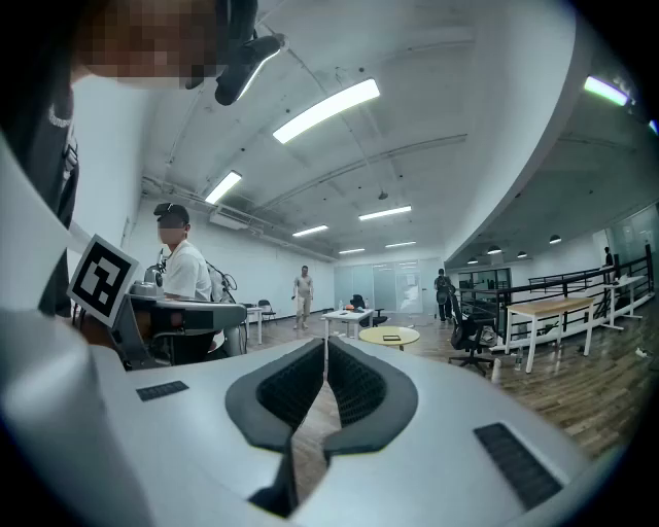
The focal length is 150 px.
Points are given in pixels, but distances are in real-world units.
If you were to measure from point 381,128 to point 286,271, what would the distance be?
204.20 inches

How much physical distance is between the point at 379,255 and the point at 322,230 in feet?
9.139

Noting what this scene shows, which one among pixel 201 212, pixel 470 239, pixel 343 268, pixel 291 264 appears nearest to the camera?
pixel 470 239

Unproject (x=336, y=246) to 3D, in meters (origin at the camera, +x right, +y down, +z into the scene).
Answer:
(0.419, -0.739, 7.727)

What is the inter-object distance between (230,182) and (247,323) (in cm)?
294.1

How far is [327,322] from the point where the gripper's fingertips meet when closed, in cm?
247.6

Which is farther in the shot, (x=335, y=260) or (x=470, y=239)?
(x=335, y=260)

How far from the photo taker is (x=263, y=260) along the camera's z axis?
4999 millimetres

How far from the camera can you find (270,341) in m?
3.088

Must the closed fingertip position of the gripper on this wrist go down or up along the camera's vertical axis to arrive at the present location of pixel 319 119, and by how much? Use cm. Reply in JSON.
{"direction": "up", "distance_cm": 154.1}

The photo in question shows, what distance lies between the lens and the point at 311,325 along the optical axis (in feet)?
15.129

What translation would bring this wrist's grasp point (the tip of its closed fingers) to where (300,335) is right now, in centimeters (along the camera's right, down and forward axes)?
(-68.9, 180.9, 356.3)

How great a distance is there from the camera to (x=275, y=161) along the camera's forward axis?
250.8 centimetres

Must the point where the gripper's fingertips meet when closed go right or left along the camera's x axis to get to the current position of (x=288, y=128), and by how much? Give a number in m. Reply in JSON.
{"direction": "left", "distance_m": 0.419}

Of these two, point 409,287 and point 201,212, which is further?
point 409,287

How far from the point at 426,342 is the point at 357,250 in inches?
188.58

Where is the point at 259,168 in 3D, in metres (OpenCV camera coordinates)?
(-1.322, -1.817, 2.632)

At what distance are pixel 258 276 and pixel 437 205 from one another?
622.3cm

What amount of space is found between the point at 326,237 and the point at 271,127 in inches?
214.27

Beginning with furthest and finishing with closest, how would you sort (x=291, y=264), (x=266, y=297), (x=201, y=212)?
1. (x=291, y=264)
2. (x=266, y=297)
3. (x=201, y=212)

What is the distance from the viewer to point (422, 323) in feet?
13.720

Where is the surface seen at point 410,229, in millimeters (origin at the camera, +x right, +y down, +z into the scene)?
(3626, -1419, 6292)

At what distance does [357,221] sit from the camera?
228.68 inches

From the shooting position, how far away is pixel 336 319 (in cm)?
227.1

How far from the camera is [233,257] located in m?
4.156

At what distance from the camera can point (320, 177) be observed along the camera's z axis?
9.651 feet

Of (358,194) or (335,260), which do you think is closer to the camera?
(358,194)
